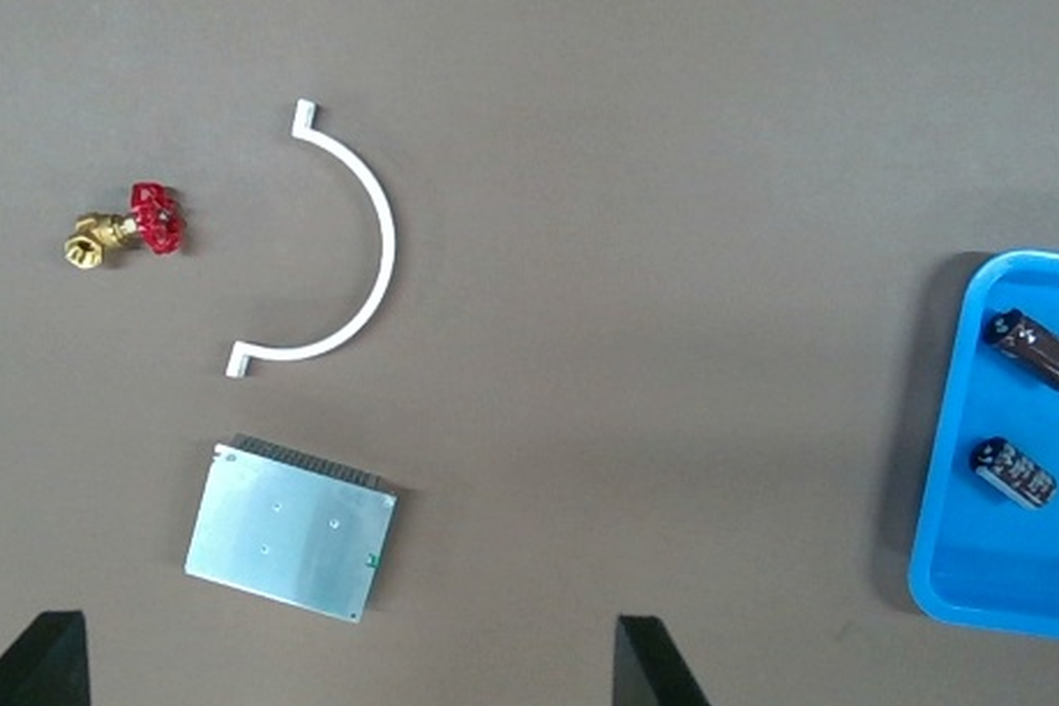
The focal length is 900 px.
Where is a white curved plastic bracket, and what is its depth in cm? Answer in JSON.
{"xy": [243, 351], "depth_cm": 62.5}
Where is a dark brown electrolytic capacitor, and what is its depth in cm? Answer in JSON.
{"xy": [1023, 338], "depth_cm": 58.9}
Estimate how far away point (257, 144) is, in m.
0.629
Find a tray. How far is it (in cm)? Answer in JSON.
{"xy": [995, 564], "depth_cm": 63.9}
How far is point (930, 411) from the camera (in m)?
0.631
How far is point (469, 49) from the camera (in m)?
0.614
